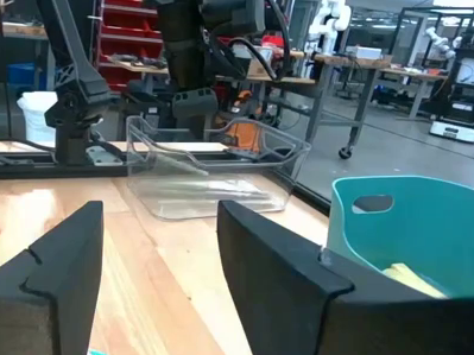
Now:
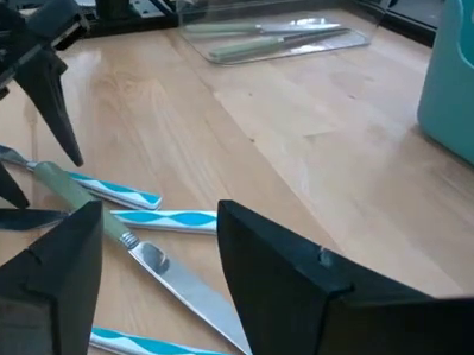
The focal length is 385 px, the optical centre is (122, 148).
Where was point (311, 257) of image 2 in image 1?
on the gripper
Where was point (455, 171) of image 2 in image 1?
hidden
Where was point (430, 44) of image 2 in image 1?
[330, 215]
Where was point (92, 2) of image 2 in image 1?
[50, 141]
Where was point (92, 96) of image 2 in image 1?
hidden
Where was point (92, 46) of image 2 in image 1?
[46, 186]
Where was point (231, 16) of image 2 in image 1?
[172, 175]
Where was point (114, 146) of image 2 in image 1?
hidden
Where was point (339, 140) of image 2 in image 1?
hidden
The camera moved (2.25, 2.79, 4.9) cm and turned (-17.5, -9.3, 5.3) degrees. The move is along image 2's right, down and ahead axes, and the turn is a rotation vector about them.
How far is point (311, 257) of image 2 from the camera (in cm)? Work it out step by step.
Match in image 1: it moves with the camera, so can't triangulate
Depth by eye: about 7.1 cm
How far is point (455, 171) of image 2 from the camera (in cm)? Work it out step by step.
Match in image 1: hidden, so can't triangulate
Depth by eye: about 29.5 cm
